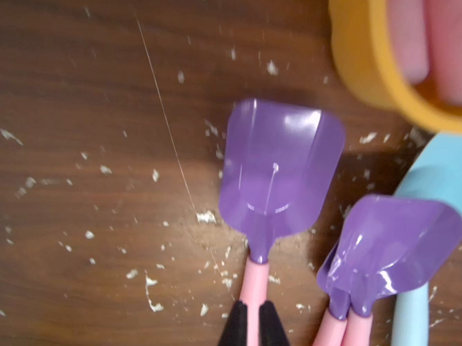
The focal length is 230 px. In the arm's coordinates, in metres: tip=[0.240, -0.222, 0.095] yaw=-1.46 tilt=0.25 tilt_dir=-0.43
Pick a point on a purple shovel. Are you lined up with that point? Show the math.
Purple shovel: pixel (280, 170)
Where the gripper would land: (249, 297)
Error right in the picture ≈ 0.030 m
Error up in the picture ≈ 0.029 m
Picture right, in the arm's axes = (cos(yaw), sin(yaw)) = (cos(-1.46), sin(-1.46)) = (0.111, -0.994)
Picture up, in the arm's axes = (-sin(yaw), cos(yaw)) = (0.994, 0.111)
Move = error right × picture right + error up × picture up = 0.030 × (0.111, -0.994) + 0.029 × (0.994, 0.111) = (0.032, -0.027) m
New position = tip + move = (0.240, -0.222) + (0.032, -0.027) = (0.272, -0.249) m
Distance to move = √(0.032² + (-0.027)²) = 0.042 m
Lined up (within 0.02 m)? 0.042 ≥ 0.02, so no
